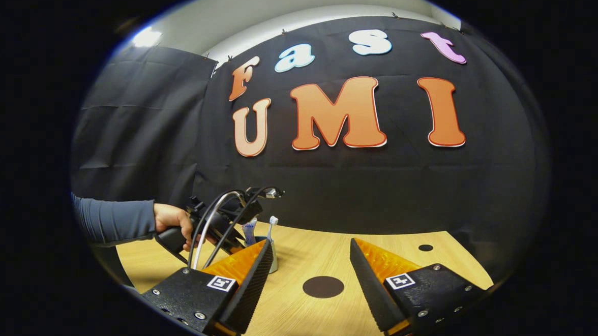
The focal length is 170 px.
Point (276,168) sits 69 cm from the camera.
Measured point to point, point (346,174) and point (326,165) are 8 cm apart.
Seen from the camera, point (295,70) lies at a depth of 63 cm.
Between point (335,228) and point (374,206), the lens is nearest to point (374,206).
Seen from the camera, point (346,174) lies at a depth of 55 cm.
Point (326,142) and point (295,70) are 42 cm apart.
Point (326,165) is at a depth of 58 cm.
